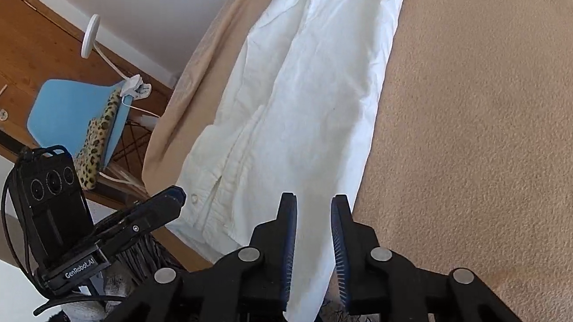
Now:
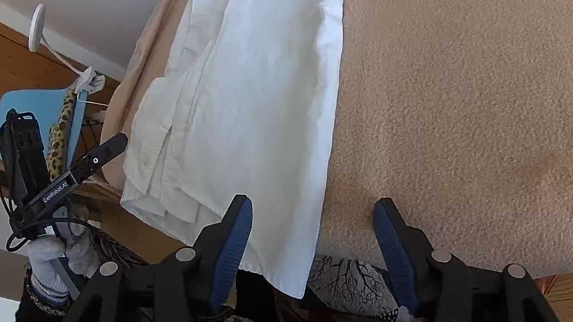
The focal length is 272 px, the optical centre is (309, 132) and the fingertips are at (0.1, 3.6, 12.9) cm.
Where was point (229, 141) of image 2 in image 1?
[269, 204]
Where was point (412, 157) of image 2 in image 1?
[408, 250]
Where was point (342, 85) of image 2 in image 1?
[368, 181]
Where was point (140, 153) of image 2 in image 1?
[190, 193]
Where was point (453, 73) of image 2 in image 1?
[455, 189]
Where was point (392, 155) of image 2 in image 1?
[394, 245]
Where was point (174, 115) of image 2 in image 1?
[223, 168]
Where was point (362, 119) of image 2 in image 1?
[378, 214]
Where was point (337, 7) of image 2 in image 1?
[373, 106]
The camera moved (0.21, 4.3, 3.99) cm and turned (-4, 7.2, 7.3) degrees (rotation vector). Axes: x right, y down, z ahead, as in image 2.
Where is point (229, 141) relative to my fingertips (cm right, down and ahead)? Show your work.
Same point in image 1: (269, 204)
Lens distortion: small
Corrected for the turn = (269, 204) rotated by (4, -7.2, -7.3) degrees = (243, 192)
Parallax in y = 192 - 141 = 51 px
Pixels from centre = 192 - 132 = 60 px
Depth = (focal length * move down - pixels from centre * move ahead) / parallax = (272 * 4.3 - 60 * 3.99) / 51 = (1169.6 - 239.4) / 51 = 930.2 / 51 = 18.2 cm
Right of the camera ~ -5.6 cm
Down from the camera ~ 0.6 cm
Offset = (right, down, depth) - fingertips = (-5.6, 0.6, 18.2) - (0.1, 3.6, 12.9) = (-5.7, -3.0, 5.3) cm
If I closed now, would that point be between the fingertips? no
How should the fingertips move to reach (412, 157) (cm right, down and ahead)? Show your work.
Same point in image 1: (408, 250)
Lens distortion: too large to triangulate
Depth ~ 11.8 cm
Right of the camera ~ 4.7 cm
Down from the camera ~ 1.1 cm
Offset = (right, down, depth) - fingertips = (4.7, 1.1, 11.8) - (0.1, 3.6, 12.9) = (4.6, -2.5, -1.1) cm
If I closed now, would that point be between the fingertips? no
